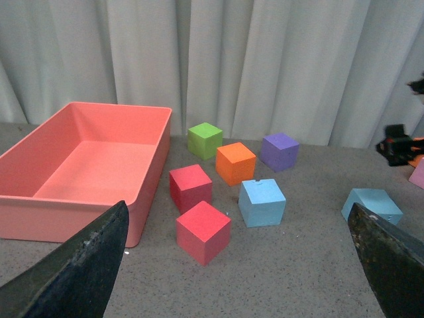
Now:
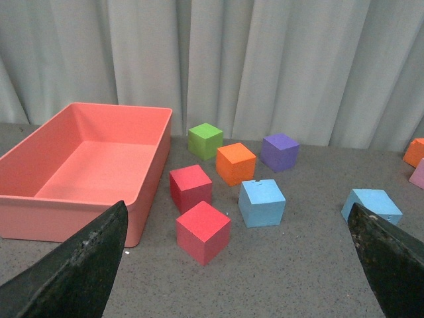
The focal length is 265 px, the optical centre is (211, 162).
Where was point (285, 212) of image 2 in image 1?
[286, 212]
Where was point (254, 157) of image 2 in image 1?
[254, 156]
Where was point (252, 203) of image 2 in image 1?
[253, 202]
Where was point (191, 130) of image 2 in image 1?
[190, 129]
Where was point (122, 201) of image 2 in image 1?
on the gripper
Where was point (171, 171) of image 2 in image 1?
[170, 171]
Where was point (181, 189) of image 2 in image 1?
[181, 189]
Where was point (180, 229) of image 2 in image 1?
[180, 229]
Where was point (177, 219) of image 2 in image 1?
[177, 219]
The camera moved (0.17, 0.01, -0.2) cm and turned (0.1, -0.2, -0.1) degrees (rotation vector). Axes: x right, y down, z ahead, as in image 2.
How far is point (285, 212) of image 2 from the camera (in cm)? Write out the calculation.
Same point in image 1: (286, 212)
Lens distortion: small
Without the rotation = (286, 212) rotated by (-0.1, 0.2, 0.1) degrees = (287, 213)
Parallax in x = 287 − 285 = 2 px, too small to triangulate
Depth ≈ 50.4 cm
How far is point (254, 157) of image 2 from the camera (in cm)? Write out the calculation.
Same point in image 1: (254, 156)
Lens distortion: small
Without the rotation = (254, 156) rotated by (-0.1, 0.2, 0.1) degrees = (255, 157)
Parallax in x = 255 − 254 = 1 px, too small to triangulate
Depth ≈ 54.7 cm
